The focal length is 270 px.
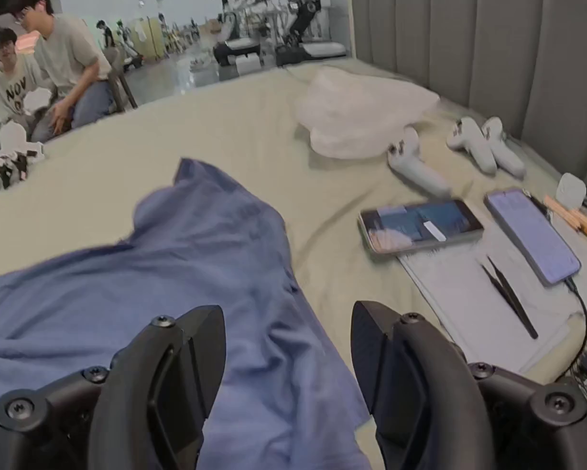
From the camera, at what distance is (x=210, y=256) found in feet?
1.03

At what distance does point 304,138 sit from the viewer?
0.50 m

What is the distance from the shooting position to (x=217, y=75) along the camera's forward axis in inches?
124.03

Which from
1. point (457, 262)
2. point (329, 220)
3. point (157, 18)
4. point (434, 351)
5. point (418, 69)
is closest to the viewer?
point (434, 351)

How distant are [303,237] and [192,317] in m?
0.23

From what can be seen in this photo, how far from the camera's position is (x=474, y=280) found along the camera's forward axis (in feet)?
0.82

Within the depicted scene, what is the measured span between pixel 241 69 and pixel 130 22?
461.4cm

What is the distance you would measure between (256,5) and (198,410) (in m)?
4.56

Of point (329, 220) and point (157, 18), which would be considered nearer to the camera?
point (329, 220)

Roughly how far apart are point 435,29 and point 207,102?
0.69m

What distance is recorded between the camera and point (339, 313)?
25.6cm

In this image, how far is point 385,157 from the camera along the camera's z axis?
423 millimetres

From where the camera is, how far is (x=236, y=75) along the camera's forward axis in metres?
2.92

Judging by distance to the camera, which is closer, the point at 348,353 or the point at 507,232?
the point at 348,353

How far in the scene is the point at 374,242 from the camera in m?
0.29

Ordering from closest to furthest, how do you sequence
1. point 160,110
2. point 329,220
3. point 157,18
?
point 329,220, point 160,110, point 157,18

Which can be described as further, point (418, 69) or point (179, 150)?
point (418, 69)

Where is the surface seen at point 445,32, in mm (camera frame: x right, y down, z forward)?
(371, -464, 455)

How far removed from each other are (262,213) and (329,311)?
0.15 m

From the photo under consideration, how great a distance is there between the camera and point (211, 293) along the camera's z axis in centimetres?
27.5

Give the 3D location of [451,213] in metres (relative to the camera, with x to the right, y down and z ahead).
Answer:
(0.201, -0.020, 0.309)

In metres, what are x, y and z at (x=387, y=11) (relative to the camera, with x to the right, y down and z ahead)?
(0.298, -0.673, 0.605)

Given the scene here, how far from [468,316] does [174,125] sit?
29.24 inches
